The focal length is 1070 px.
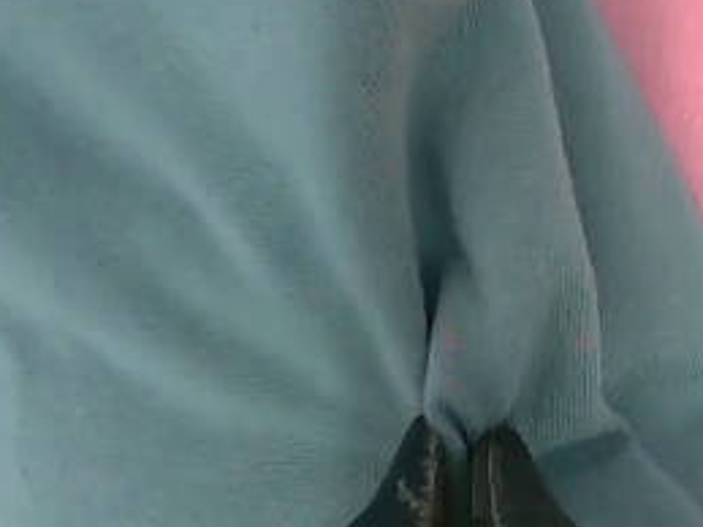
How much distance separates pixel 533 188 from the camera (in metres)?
0.147

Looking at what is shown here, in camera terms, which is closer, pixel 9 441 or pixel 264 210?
pixel 264 210

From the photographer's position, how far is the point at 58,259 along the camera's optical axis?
0.184 m

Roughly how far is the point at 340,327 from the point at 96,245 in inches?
1.77

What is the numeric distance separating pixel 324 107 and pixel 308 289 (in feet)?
0.090

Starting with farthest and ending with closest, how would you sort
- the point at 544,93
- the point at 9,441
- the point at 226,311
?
the point at 9,441 > the point at 226,311 > the point at 544,93

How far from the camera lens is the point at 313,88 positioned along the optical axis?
155 mm

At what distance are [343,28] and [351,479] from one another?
0.222 feet

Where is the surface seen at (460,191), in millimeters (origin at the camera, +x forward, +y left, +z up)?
(150, -15, 10)

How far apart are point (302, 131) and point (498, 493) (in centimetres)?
6.6

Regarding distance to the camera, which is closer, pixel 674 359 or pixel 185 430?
pixel 674 359

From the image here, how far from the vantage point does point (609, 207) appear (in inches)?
5.97

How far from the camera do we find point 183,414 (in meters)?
0.176

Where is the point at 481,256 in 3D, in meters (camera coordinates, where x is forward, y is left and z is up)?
(0.147, -0.018, 0.001)

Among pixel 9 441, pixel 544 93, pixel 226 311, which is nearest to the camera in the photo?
pixel 544 93

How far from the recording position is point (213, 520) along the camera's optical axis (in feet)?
0.579

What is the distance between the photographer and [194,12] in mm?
164

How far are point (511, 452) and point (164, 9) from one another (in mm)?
86

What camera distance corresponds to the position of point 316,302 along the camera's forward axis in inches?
6.40

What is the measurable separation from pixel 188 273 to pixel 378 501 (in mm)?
69

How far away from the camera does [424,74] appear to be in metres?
0.152

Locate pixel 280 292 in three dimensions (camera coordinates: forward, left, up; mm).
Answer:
(165, 10, -4)

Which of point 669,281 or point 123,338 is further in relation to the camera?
point 123,338
